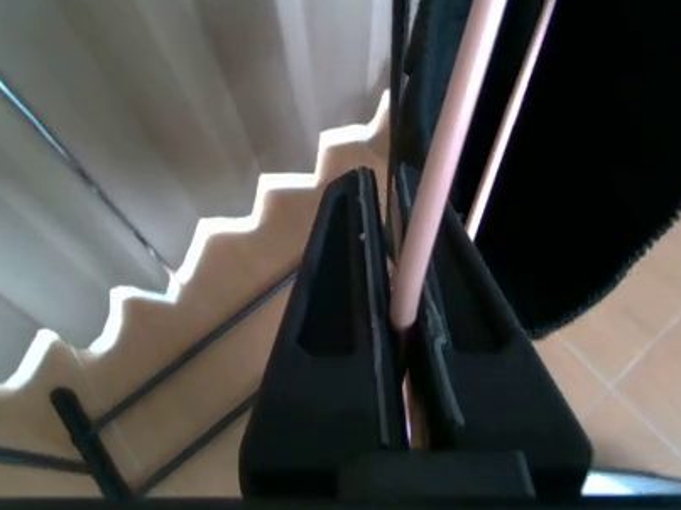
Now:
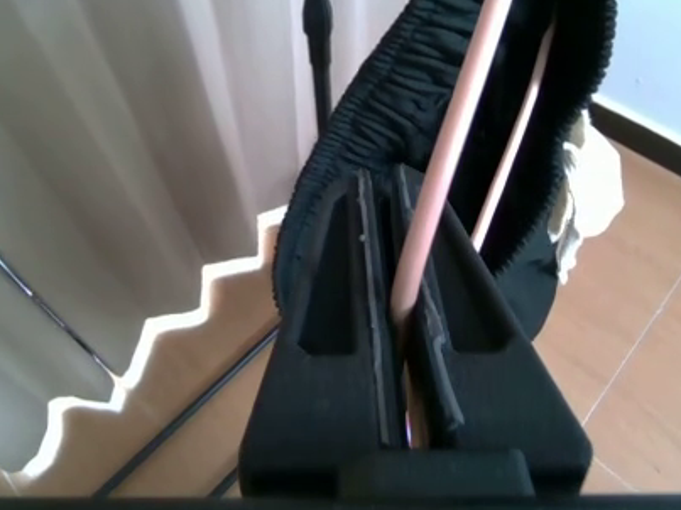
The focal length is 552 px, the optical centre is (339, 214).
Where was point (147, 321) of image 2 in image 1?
[201, 222]
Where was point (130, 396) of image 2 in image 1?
[184, 290]
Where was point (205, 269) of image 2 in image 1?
[261, 178]
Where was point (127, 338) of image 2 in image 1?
[182, 236]
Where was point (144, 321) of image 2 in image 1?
[198, 222]
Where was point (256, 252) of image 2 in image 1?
[313, 169]
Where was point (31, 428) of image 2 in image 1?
[95, 310]
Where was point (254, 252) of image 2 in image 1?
[311, 169]
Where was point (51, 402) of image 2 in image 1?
[112, 290]
